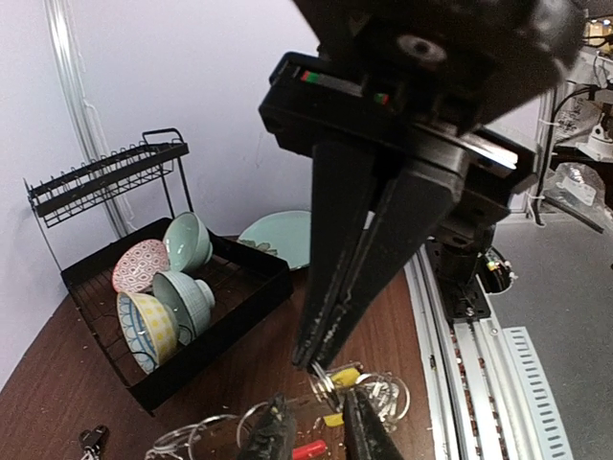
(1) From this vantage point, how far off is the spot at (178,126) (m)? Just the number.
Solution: 0.617
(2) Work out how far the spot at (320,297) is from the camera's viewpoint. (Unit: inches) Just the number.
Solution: 3.9
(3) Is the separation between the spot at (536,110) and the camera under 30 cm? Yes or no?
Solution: no
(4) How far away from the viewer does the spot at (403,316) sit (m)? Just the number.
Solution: 0.449
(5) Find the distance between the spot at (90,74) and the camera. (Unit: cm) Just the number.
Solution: 55.3
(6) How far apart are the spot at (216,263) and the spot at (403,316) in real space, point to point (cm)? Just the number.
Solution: 35.3
